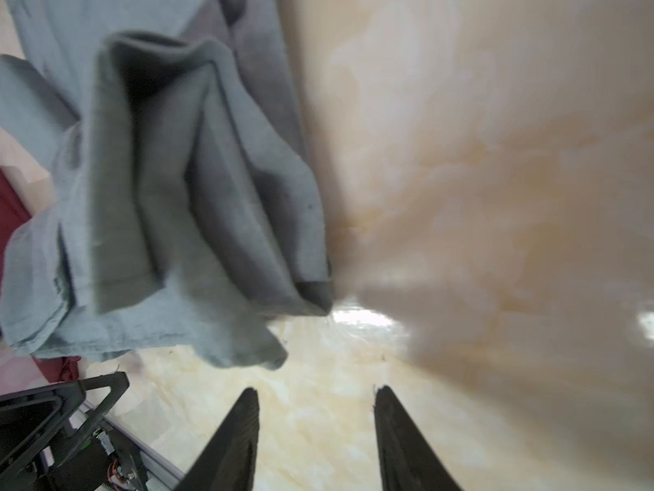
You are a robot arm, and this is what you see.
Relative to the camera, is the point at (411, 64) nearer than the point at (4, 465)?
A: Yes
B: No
A
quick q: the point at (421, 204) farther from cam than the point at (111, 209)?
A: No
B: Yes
B
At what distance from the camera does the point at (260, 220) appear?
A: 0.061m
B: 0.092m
B
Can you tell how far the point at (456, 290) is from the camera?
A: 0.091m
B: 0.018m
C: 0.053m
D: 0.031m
A
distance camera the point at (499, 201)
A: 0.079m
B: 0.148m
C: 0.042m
A
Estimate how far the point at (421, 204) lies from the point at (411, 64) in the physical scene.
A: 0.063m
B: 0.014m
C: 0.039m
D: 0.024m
C
